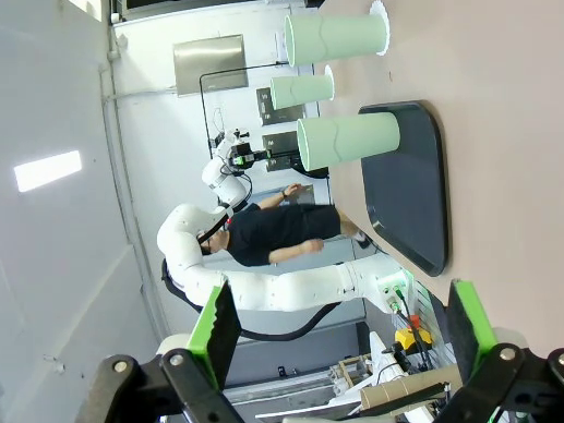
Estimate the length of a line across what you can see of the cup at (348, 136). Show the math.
Actual size ~ 6.8 cm
Edge pixels: (345, 117), (352, 159)
Size in pixels = sqrt((352 - 345)**2 + (159 - 117)**2) = 43 px
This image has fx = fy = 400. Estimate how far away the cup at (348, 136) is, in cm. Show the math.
Distance = focal length * actual size / size in pixels = 400 * 6.8 / 43 = 63.3 cm
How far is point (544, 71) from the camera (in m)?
0.304
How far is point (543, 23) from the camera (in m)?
0.290
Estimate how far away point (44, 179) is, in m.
2.281
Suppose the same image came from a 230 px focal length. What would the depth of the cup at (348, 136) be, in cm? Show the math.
Distance = focal length * actual size / size in pixels = 230 * 6.8 / 43 = 36.4 cm
